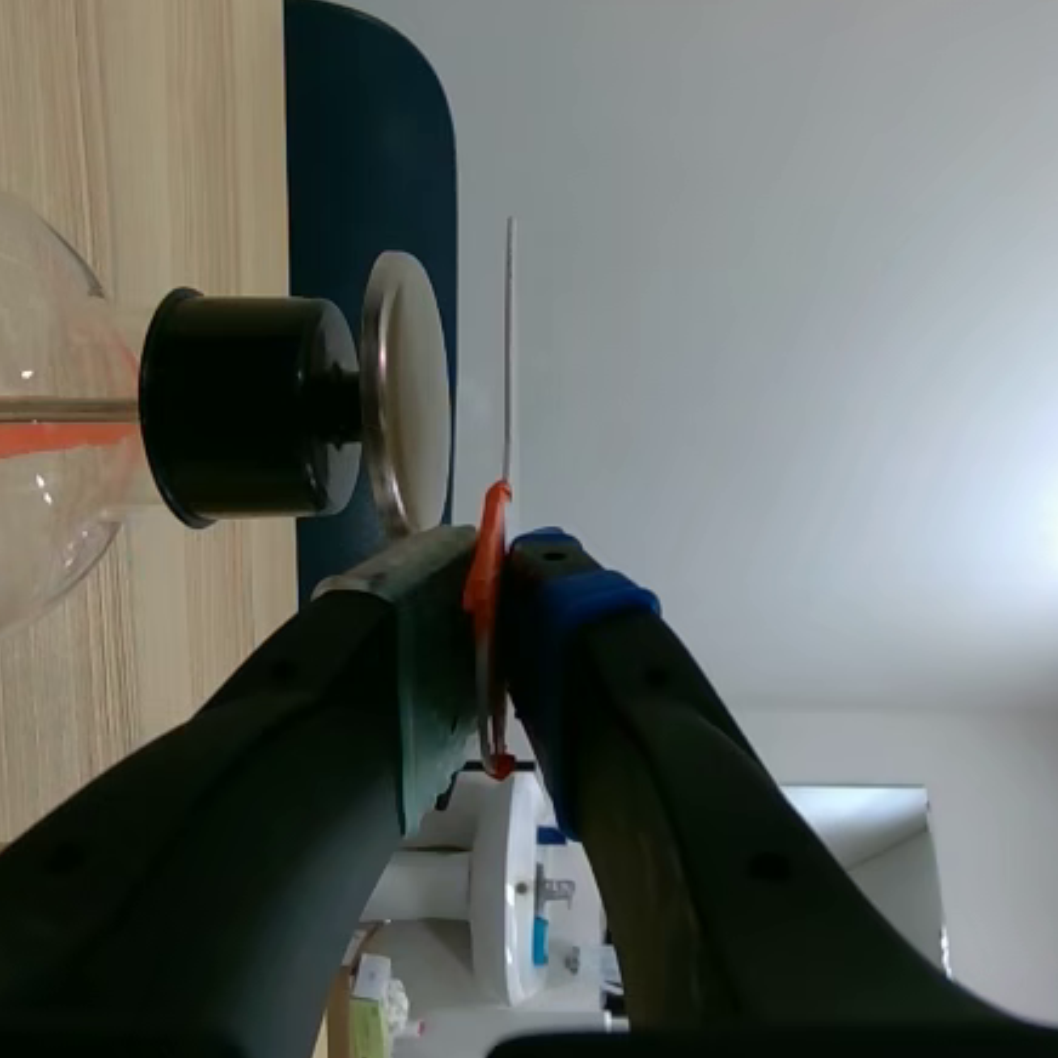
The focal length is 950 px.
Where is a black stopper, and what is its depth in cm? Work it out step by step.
Location: (251, 406)
Opposite edges: (139, 408), (360, 408)
Apparent span = 360 − 139 = 221 px
Actual span ≈ 3.3 cm
Depth = focal length × actual span / apparent span = 950 × 3.3 / 221 = 14.2 cm
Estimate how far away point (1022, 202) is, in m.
1.148
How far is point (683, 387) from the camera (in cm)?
146.9
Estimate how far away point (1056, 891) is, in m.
2.424
